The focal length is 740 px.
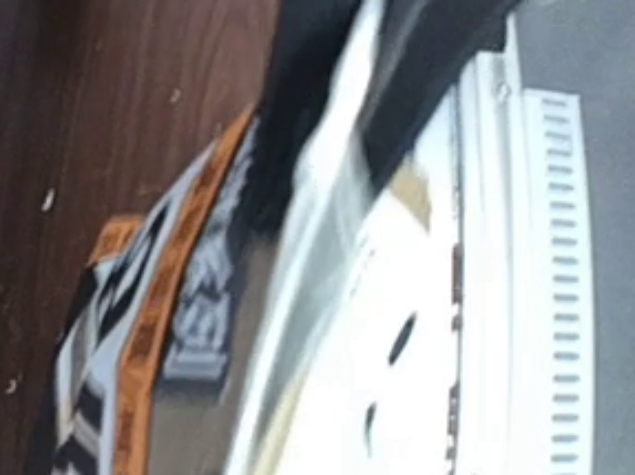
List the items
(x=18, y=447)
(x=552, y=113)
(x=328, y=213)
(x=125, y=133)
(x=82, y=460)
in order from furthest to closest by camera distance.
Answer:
(x=552, y=113) > (x=125, y=133) > (x=18, y=447) > (x=82, y=460) > (x=328, y=213)

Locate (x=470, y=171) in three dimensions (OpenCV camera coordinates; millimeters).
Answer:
(90, -37, 429)

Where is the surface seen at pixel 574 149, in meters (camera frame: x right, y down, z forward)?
(0.160, -0.051, 0.443)

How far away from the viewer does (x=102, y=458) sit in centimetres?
13.7

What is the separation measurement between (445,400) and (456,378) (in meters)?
0.014

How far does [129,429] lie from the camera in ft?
0.427

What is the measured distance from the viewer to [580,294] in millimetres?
417

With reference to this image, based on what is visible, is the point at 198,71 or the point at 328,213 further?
the point at 198,71

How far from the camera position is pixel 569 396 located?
15.76 inches

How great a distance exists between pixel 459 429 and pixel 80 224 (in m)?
0.232

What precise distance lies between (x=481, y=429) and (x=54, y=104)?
0.985 ft

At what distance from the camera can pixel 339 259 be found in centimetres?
8.5

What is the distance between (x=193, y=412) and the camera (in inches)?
4.57

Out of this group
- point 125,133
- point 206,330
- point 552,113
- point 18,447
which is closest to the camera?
point 206,330

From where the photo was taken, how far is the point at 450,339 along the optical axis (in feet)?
1.317

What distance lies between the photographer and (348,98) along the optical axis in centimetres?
8.0

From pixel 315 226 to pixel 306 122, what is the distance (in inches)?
0.57

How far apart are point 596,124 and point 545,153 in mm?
45

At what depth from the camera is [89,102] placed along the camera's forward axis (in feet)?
1.334

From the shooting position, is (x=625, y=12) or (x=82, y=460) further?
(x=625, y=12)

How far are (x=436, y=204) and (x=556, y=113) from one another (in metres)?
0.104

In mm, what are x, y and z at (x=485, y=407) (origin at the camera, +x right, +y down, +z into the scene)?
(92, 92, 393)

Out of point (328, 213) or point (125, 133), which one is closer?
point (328, 213)
